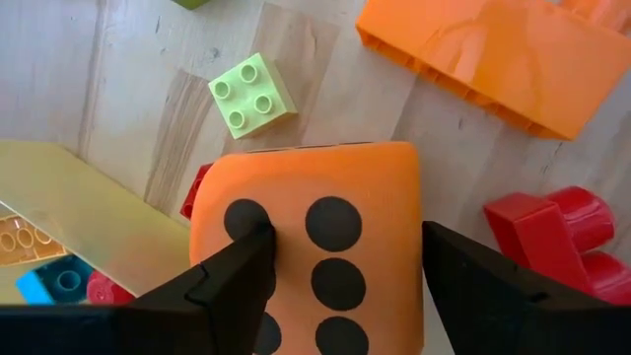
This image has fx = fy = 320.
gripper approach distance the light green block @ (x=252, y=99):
1.7 in
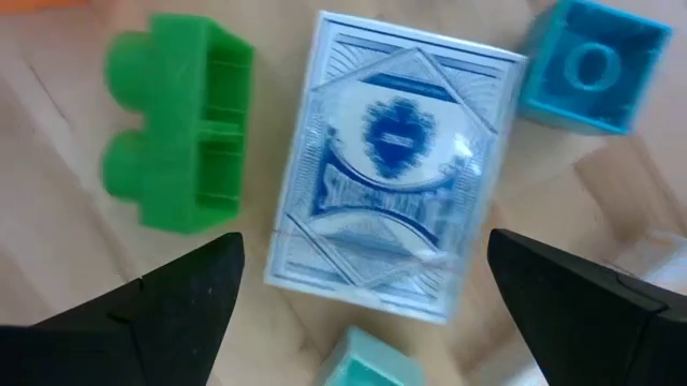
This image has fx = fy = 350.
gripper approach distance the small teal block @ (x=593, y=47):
0.5 in
